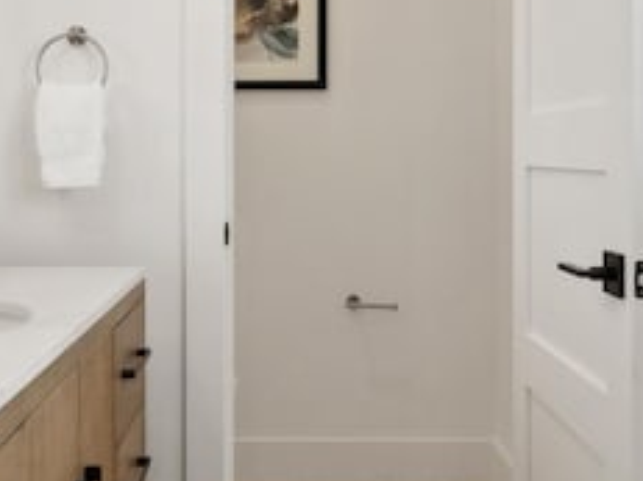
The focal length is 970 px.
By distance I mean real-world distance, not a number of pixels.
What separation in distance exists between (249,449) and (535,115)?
1.73 meters

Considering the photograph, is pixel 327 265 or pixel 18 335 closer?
pixel 18 335

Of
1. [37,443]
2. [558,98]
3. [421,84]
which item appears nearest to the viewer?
[37,443]

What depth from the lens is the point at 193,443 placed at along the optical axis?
226 centimetres

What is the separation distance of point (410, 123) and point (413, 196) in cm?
24

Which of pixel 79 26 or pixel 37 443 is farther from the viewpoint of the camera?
pixel 79 26

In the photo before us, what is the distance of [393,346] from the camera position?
3227 mm

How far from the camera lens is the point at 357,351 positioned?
323 cm

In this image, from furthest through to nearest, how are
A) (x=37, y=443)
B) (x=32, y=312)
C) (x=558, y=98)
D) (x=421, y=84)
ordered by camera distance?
1. (x=421, y=84)
2. (x=558, y=98)
3. (x=32, y=312)
4. (x=37, y=443)

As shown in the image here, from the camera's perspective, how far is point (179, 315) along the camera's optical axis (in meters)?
2.22

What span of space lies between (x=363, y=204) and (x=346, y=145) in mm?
198

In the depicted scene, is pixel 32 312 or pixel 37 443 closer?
pixel 37 443

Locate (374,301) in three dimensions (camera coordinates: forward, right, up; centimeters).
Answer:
(321, 17, -19)

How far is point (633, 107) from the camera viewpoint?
55.7 inches

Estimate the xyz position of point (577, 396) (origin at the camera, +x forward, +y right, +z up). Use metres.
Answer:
(1.74, 0.44, -0.26)

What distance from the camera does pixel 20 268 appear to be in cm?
206

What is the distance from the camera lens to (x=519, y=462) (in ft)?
7.10

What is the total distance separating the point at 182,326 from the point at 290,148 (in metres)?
1.08

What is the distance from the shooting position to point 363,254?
320 centimetres

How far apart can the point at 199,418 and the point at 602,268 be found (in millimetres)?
1074

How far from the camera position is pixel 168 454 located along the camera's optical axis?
2255 millimetres

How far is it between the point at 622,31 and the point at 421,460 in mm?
2081

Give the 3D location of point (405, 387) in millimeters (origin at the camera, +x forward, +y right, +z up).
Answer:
(3242, 266, -464)
